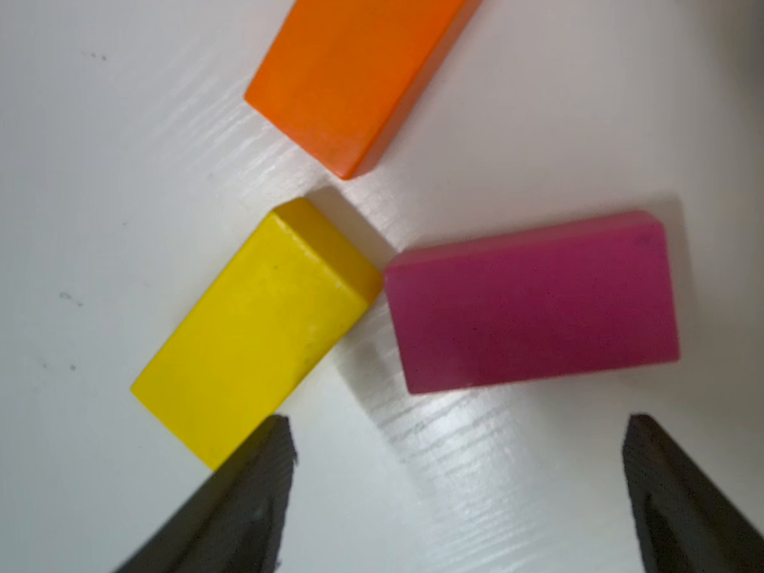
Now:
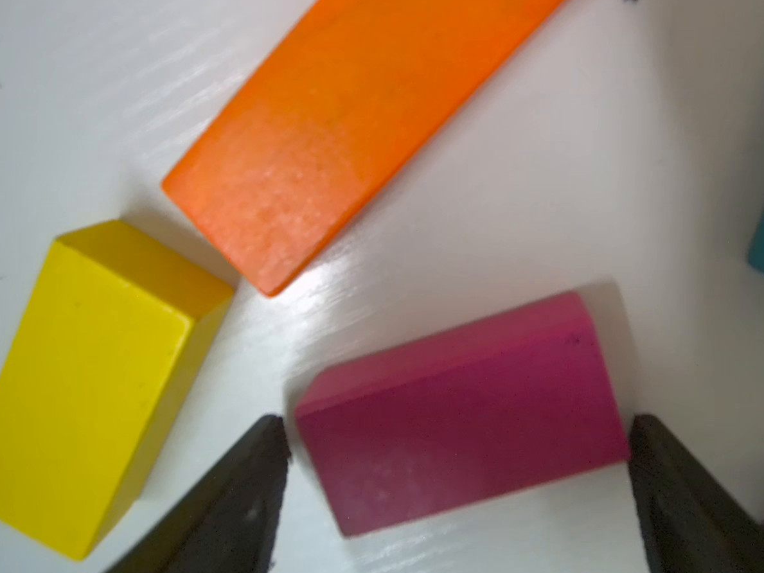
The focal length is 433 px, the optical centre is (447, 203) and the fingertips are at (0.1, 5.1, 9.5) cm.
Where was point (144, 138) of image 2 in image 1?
[223, 77]
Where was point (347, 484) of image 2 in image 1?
[418, 348]
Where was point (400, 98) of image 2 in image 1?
out of view
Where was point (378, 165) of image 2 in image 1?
[422, 39]
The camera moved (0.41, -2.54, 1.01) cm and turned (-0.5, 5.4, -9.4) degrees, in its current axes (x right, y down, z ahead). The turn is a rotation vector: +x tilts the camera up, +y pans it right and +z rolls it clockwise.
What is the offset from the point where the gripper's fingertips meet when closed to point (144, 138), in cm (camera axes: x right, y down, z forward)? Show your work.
Same point in image 1: (223, 77)
Lens distortion: small
With the camera's turn undone = (223, 77) rotated by (0.5, -5.4, 9.4) degrees = (194, 26)
Parallax in y = 26 - 138 = -112 px
Pixels from centre = 26 - 203 = -177 px
Depth = (focal length * move down - pixels from centre * move ahead) / parallax = (433 * (-2.54) - (-177) * 1.01) / (-112) = (-1099.82 - (-178.77)) / (-112) = -921.05 / (-112) = 8.2 cm
Right of the camera = (x - centre x) * depth / focal length = (144 - 447) * 8.2 / 433 = -5.7 cm
Down from the camera = (y - centre y) * depth / focal length = (138 - 203) * 8.2 / 433 = -1.2 cm
Offset = (right, down, depth) - fingertips = (-5.7, -1.2, 8.2) - (0.1, 5.1, 9.5) = (-5.8, -6.3, -1.3) cm
Is that point where the fingertips would close? no
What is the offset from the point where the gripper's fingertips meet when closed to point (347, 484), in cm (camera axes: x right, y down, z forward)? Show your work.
Same point in image 1: (418, 348)
Lens distortion: small
With the camera's turn undone = (418, 348) rotated by (0.5, -5.4, 9.4) degrees = (354, 336)
Parallax in y = 336 - 484 = -148 px
Pixels from centre = 336 - 203 = 133 px
Depth = (focal length * move down - pixels from centre * move ahead) / parallax = (433 * (-2.54) - 133 * 1.01) / (-148) = (-1099.82 - 134.33) / (-148) = -1234.15 / (-148) = 8.3 cm
Right of the camera: about -1.9 cm
Down from the camera: about 5.0 cm
Offset = (right, down, depth) - fingertips = (-1.9, 5.0, 8.3) - (0.1, 5.1, 9.5) = (-2.0, -0.1, -1.2) cm
Is that point where the fingertips would close? yes
